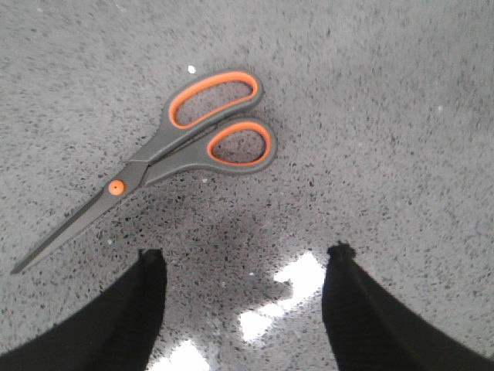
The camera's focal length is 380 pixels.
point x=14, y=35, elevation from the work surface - 0.0 inches.
